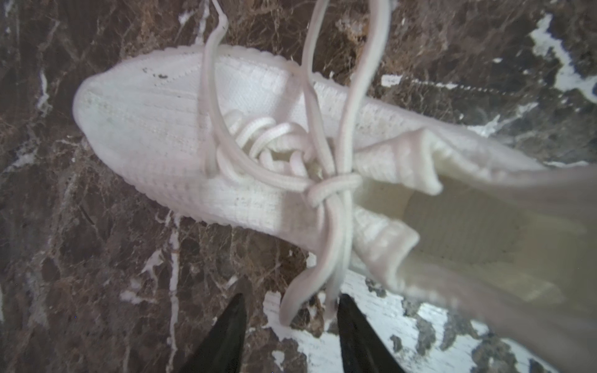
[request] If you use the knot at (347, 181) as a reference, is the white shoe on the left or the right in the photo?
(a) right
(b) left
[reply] (b)
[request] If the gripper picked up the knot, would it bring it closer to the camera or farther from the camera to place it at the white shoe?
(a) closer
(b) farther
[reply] (b)
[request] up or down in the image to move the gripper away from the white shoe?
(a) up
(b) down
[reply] (b)
